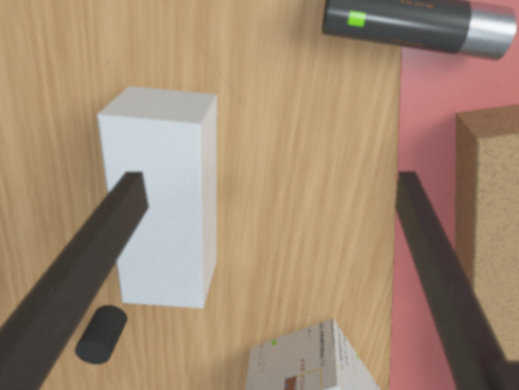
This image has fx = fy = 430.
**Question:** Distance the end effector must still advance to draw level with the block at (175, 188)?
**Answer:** 4.2 centimetres

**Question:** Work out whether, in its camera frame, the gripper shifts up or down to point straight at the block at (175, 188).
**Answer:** down

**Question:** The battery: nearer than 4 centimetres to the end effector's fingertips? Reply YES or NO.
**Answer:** NO

